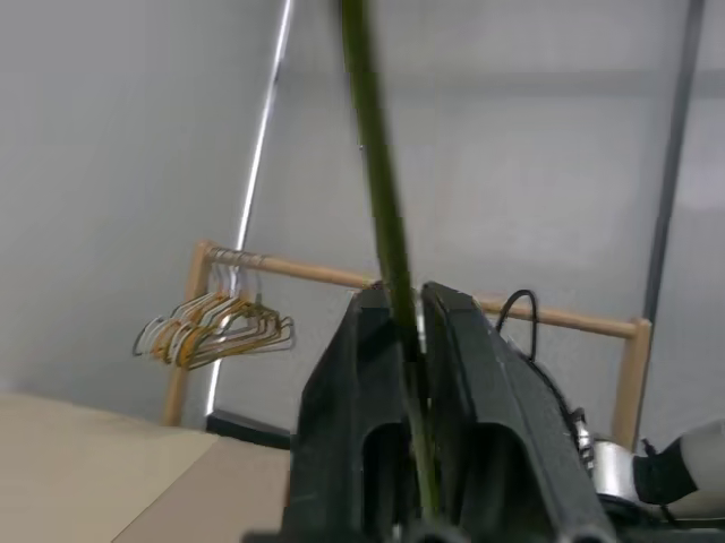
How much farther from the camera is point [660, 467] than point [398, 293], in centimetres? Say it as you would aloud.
twenty-eight centimetres

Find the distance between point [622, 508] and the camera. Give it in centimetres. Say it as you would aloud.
thirty-five centimetres

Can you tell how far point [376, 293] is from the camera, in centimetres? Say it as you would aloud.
eight centimetres

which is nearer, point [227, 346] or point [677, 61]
point [227, 346]

